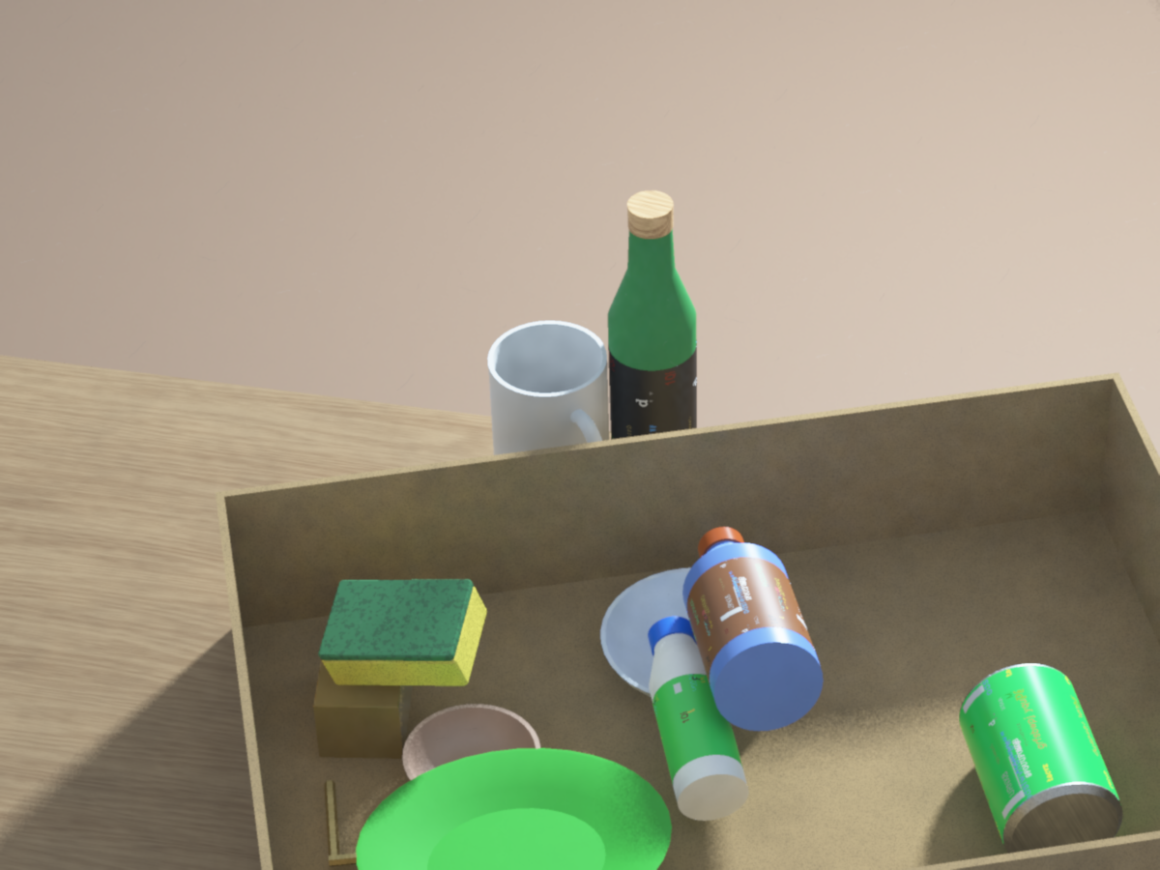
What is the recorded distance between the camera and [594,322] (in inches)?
142.75

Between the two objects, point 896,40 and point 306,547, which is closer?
point 306,547

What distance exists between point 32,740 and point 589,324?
1.71 meters

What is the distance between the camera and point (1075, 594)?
6.754 feet

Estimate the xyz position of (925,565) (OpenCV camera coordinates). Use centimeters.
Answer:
(23.3, 8.8, 208.4)

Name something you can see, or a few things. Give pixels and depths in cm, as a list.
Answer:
- sponge (402, 632): 191.4 cm
- bottle (652, 330): 205.4 cm

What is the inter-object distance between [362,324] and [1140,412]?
0.91 meters

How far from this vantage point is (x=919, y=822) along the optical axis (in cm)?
190.8

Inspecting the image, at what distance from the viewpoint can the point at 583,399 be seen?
207.2 cm

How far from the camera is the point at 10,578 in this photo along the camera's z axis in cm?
210.3

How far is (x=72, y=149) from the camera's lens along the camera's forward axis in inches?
154.43

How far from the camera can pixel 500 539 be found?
204.5 cm

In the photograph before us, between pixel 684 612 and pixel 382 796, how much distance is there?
0.810 ft

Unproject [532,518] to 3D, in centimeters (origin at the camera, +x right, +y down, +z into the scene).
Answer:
(-3.2, 5.5, 203.7)

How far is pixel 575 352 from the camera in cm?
212.8

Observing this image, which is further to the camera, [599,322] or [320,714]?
[599,322]

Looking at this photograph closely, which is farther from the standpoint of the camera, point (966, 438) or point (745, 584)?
point (966, 438)

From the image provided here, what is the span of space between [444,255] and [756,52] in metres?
0.58
